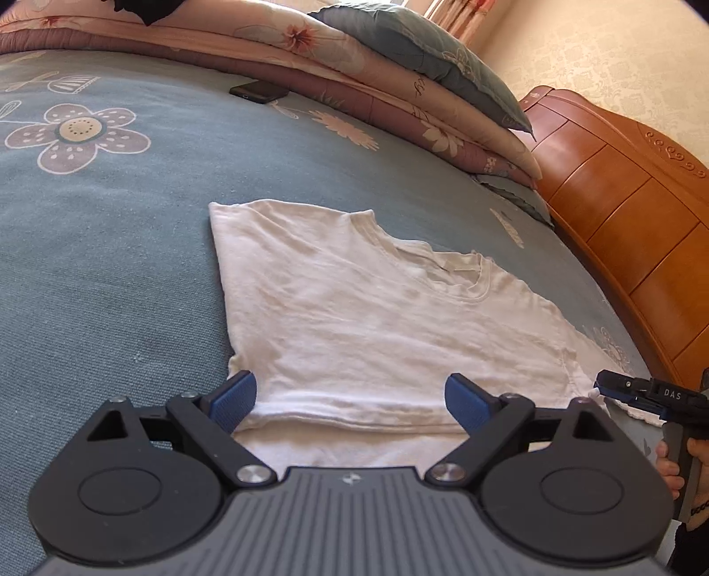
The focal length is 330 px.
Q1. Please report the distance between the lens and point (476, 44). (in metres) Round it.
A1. 1.78

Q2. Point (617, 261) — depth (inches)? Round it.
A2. 32

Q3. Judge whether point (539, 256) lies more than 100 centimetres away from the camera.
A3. no

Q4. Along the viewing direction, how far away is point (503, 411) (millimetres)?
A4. 86

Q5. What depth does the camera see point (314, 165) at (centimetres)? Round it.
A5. 38

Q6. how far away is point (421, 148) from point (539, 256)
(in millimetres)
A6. 435

